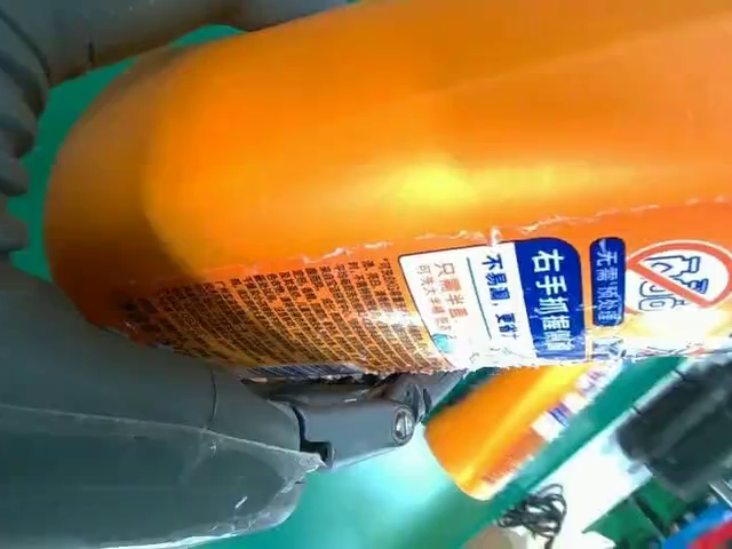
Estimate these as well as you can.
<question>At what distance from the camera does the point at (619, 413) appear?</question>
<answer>Measured from the camera, the point at (619, 413) is 27.4 in away.</answer>
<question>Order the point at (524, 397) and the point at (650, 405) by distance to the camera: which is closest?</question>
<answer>The point at (524, 397) and the point at (650, 405) differ in depth, and the closer of them is the point at (524, 397).</answer>
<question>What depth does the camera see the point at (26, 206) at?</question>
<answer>From the viewpoint of this photo, the point at (26, 206) is 7.5 in away.</answer>
